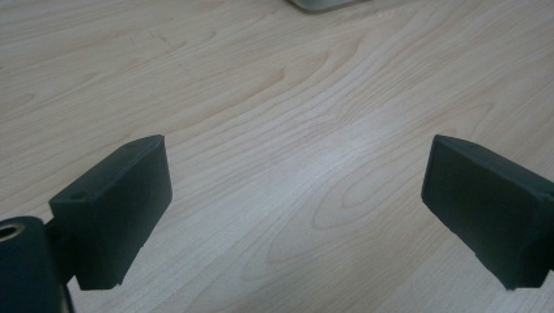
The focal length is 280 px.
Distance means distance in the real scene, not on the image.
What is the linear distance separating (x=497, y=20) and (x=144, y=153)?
38.4 centimetres

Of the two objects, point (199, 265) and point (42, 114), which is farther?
point (42, 114)

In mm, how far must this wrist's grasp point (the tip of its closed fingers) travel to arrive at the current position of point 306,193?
64

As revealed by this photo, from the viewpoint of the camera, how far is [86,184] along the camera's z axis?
6.6cm

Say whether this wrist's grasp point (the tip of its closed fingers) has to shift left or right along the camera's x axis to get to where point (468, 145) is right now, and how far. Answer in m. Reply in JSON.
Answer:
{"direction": "right", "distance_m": 0.052}

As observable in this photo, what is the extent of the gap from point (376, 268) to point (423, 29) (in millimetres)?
264

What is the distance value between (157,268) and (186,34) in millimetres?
237

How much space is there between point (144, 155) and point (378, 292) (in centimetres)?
11.7

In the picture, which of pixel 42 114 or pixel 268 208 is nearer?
pixel 268 208

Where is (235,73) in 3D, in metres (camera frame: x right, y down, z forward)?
(-0.035, -0.071, 0.243)

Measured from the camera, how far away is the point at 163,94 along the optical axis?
22.5 cm

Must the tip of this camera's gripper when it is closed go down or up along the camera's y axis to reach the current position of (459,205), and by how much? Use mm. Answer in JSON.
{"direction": "down", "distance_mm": 18}

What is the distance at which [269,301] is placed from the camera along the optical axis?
12.8 centimetres

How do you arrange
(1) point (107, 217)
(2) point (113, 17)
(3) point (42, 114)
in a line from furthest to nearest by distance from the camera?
(2) point (113, 17), (3) point (42, 114), (1) point (107, 217)

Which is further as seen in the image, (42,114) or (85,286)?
(42,114)

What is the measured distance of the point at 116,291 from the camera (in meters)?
0.13

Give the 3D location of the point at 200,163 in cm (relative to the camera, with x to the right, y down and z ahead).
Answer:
(-4.9, 0.4, 18.0)

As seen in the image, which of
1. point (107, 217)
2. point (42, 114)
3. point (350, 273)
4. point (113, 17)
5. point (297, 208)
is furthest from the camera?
point (113, 17)

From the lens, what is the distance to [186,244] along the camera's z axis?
14.6cm

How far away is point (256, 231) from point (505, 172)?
0.11 m

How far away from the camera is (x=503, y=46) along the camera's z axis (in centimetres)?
26.9

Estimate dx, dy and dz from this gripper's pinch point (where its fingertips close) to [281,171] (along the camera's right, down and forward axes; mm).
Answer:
(-2, 14, 67)

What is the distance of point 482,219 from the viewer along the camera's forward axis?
72 millimetres

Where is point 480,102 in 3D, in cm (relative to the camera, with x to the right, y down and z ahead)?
(15.6, -4.2, 21.6)

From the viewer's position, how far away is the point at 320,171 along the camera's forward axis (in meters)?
0.17

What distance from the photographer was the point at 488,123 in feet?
0.66

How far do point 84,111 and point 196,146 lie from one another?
10.0cm
